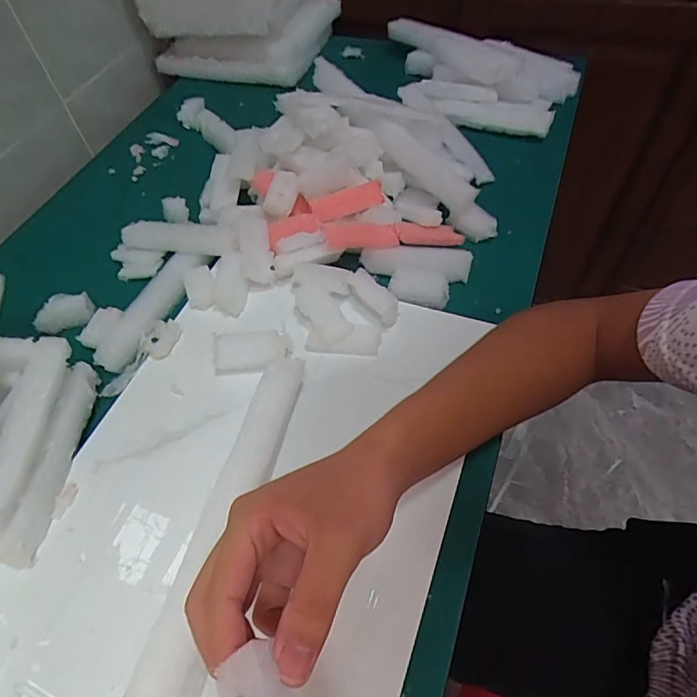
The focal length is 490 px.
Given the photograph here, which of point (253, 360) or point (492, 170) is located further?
point (492, 170)

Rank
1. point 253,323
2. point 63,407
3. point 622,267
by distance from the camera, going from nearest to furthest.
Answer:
point 63,407
point 253,323
point 622,267

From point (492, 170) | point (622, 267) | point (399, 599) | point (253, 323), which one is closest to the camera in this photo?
point (399, 599)

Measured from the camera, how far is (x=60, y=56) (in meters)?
0.602

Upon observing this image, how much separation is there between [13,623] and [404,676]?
0.873 ft

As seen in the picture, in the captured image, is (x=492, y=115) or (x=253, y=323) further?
(x=492, y=115)

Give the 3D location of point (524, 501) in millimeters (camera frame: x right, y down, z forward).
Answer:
(382, 332, 1065)

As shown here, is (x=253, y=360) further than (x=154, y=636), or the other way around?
(x=253, y=360)

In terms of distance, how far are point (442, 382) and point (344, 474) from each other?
0.112m

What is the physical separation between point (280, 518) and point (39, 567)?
239 mm

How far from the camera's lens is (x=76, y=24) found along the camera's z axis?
0.602 metres

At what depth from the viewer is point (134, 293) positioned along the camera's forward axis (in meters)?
0.513

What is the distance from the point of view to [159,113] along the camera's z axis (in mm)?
666

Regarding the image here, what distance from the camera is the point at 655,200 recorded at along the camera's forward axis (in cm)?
91.9

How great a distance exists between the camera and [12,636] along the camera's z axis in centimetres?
33.0

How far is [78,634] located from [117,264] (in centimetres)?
35.0

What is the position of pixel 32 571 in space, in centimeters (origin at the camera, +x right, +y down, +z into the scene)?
(-22.8, 16.1, 35.3)

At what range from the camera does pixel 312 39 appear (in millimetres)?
741

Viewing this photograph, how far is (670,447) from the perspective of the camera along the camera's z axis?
1.079 metres

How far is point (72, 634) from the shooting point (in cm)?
32.8

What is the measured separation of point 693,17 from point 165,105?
71.7 centimetres

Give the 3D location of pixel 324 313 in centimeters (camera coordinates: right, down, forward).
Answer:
(-2.2, -3.2, 44.5)

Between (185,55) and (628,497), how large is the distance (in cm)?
116.9
